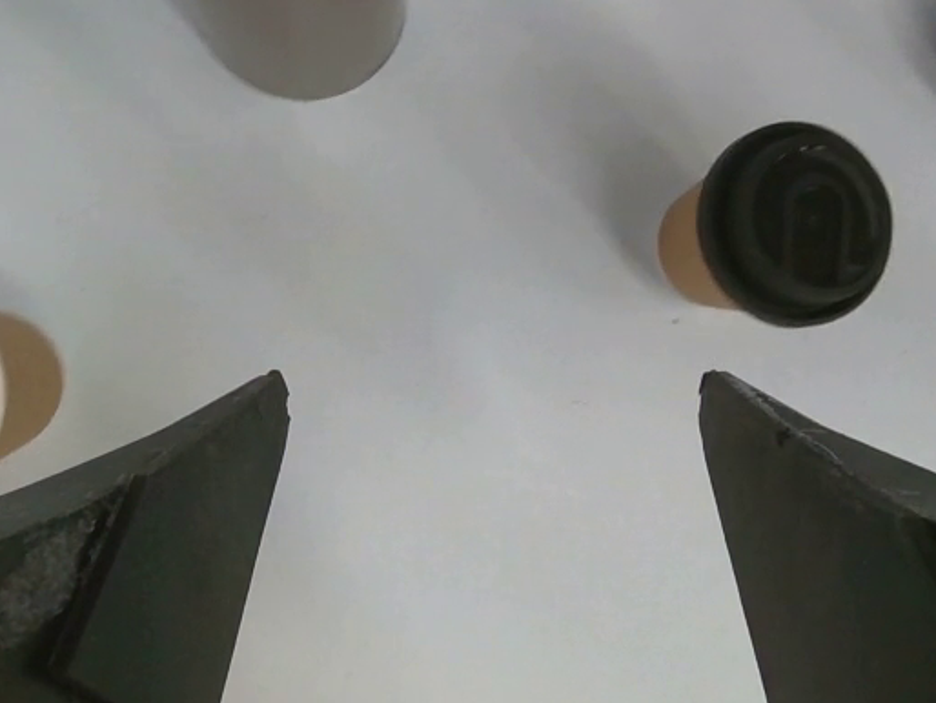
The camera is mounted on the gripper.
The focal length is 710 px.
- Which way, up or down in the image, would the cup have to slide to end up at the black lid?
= down
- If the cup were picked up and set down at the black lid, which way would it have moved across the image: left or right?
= right
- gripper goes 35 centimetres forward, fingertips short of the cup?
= no
